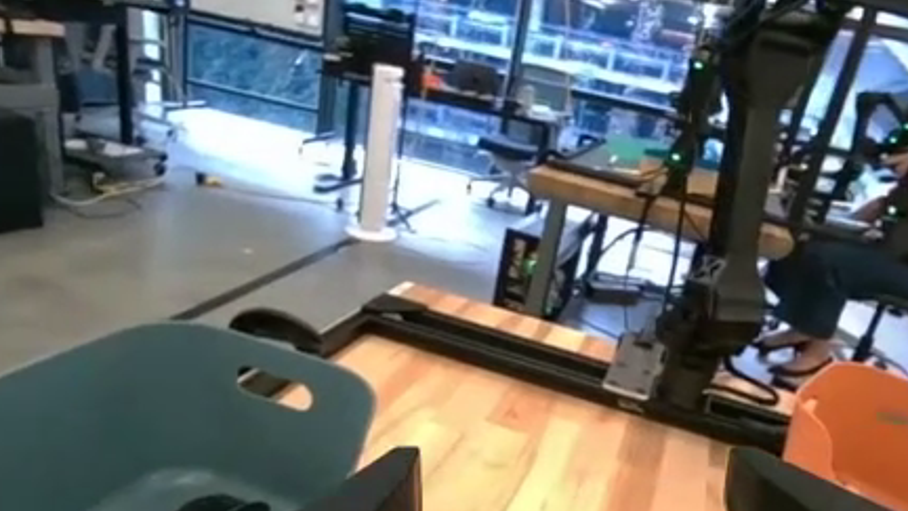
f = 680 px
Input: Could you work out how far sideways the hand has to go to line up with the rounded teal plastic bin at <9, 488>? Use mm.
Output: left 296
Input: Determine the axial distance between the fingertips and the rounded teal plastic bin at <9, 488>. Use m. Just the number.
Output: 0.236
